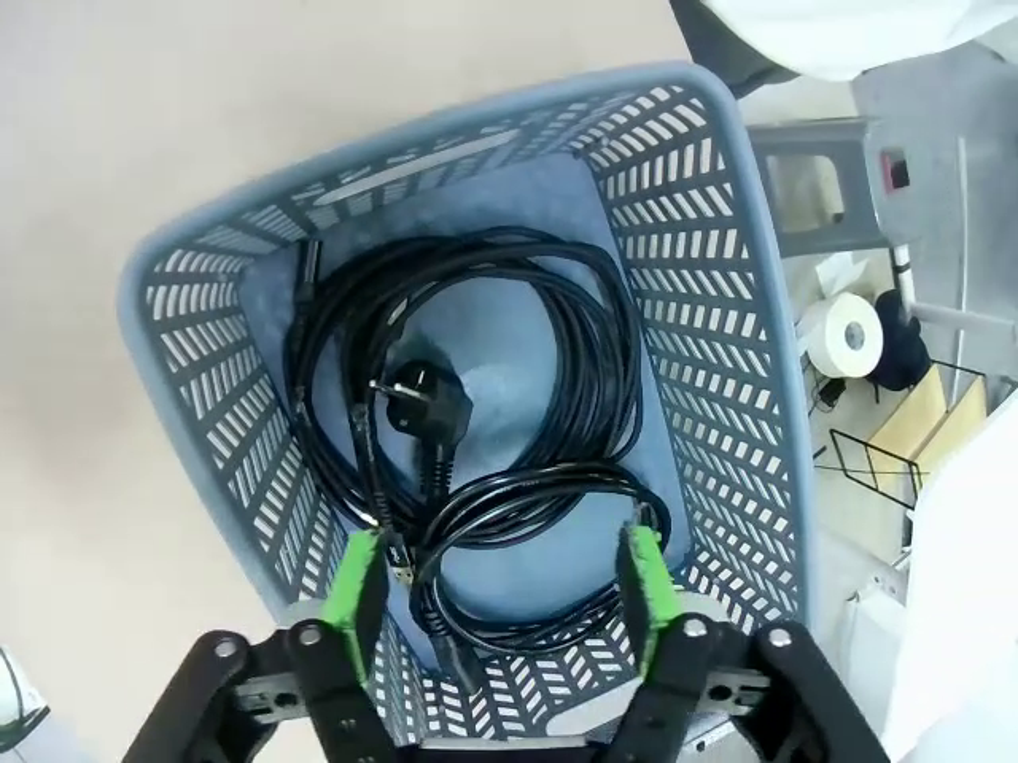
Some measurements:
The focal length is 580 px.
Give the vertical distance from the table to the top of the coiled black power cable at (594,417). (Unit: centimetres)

3.6 centimeters

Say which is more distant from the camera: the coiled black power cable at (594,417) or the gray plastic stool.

The gray plastic stool

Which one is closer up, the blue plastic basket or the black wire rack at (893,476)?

The blue plastic basket

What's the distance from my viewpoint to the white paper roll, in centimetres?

135.8 centimeters

